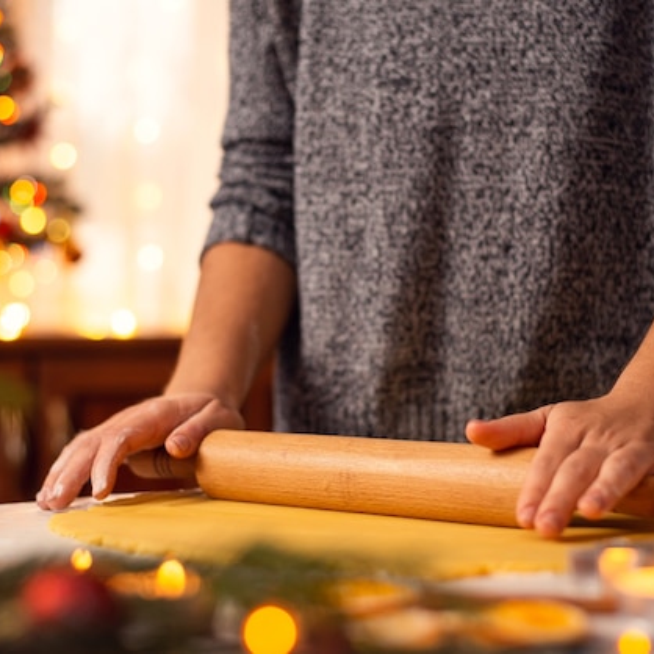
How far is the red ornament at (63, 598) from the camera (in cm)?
30.5
